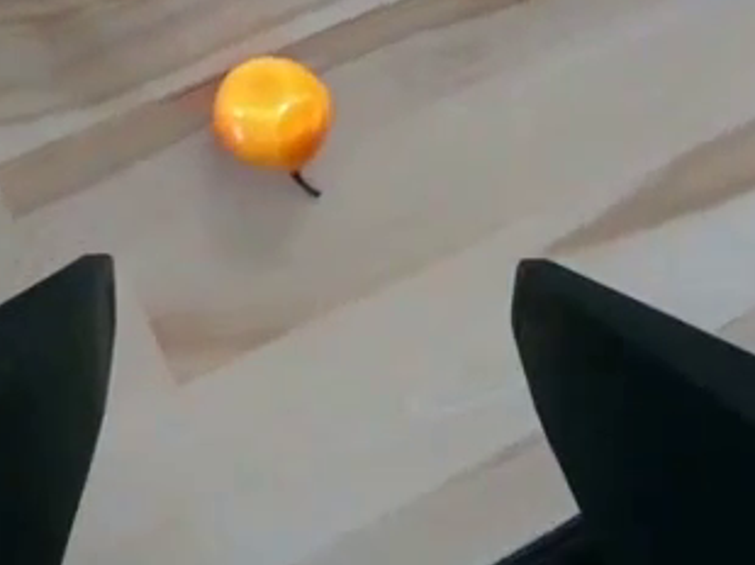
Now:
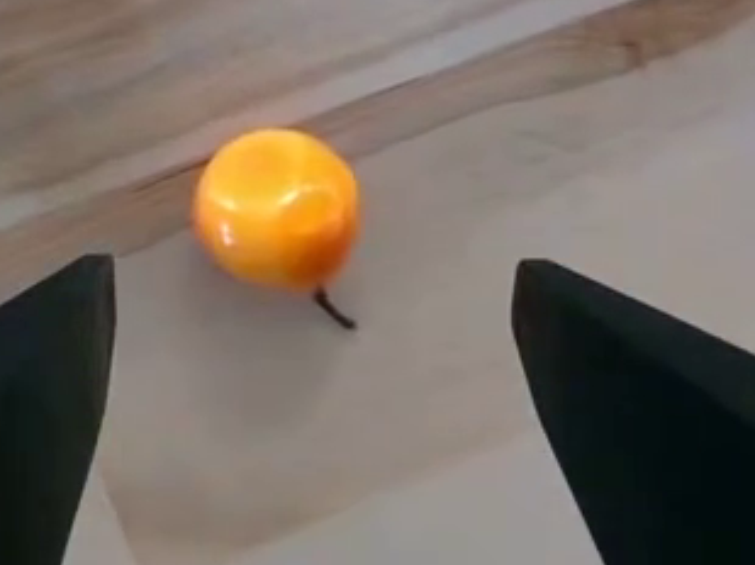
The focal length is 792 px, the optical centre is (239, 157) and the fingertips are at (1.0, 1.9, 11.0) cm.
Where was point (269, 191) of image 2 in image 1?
[269, 104]
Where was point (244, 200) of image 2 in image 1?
[251, 111]
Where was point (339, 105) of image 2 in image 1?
[313, 34]
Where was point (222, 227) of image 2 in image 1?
[235, 129]
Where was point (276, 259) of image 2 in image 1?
[275, 152]
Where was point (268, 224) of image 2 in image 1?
[270, 128]
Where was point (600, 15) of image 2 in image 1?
out of view
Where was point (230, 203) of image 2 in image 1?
[240, 112]
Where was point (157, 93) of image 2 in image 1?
[182, 30]
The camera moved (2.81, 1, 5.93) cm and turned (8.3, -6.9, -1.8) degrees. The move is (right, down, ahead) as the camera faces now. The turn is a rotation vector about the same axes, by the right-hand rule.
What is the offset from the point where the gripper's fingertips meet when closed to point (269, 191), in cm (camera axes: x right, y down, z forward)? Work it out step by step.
Match in image 1: (269, 104)
Lens distortion: small
Corrected for the turn = (269, 104) rotated by (-8.3, 6.9, 1.8) degrees = (366, 222)
Shift in x = 366 - 269 = 97 px
Pixels from centre = 366 - 239 = 127 px
Depth = (focal length * move right - pixels from centre * move ahead) / shift = (792 * 2.81 - 127 * 5.93) / 97 = (2225.52 - 753.11) / 97 = 1472.41 / 97 = 15.2 cm
Right of the camera = (x - centre x) * depth / focal length = (269 - 239) * 15.2 / 792 = 0.6 cm
Down from the camera = (y - centre y) * depth / focal length = (191 - 157) * 15.2 / 792 = 0.7 cm
Offset = (right, down, depth) - fingertips = (0.6, 0.7, 15.2) - (1.0, 1.9, 11.0) = (-0.4, -1.2, 4.2) cm
Between the fingers? no
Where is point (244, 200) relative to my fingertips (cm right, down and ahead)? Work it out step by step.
Match in image 1: (251, 111)
Lens distortion: small
Corrected for the turn = (251, 111) rotated by (-8.3, 6.9, 1.8) degrees = (347, 228)
Shift in x = 347 - 244 = 103 px
Pixels from centre = 347 - 239 = 108 px
Depth = (focal length * move right - pixels from centre * move ahead) / shift = (792 * 2.81 - 108 * 5.93) / 103 = (2225.52 - 640.44) / 103 = 1585.08 / 103 = 15.4 cm
Right of the camera = (x - centre x) * depth / focal length = (244 - 239) * 15.4 / 792 = 0.1 cm
Down from the camera = (y - centre y) * depth / focal length = (200 - 157) * 15.4 / 792 = 0.8 cm
Offset = (right, down, depth) - fingertips = (0.1, 0.8, 15.4) - (1.0, 1.9, 11.0) = (-0.9, -1.1, 4.4) cm
Between the fingers? no
